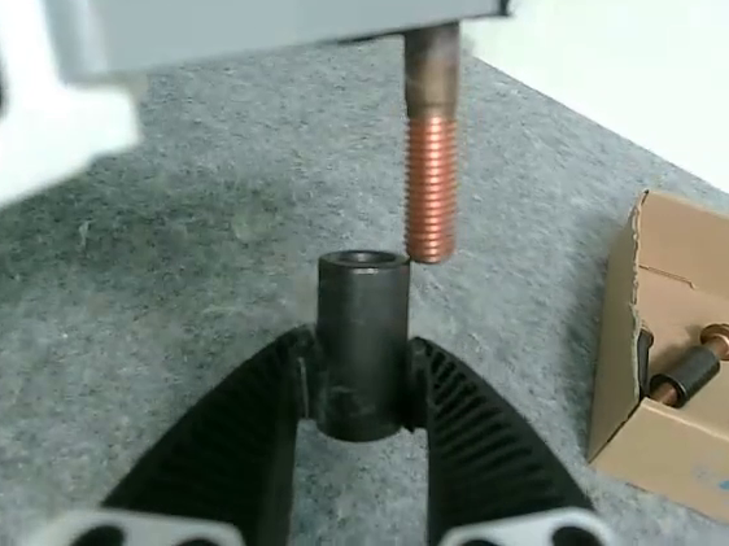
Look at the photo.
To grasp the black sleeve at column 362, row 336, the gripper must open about 18 mm.
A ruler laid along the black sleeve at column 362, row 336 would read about 37 mm.
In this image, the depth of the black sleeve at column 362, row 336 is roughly 111 mm.
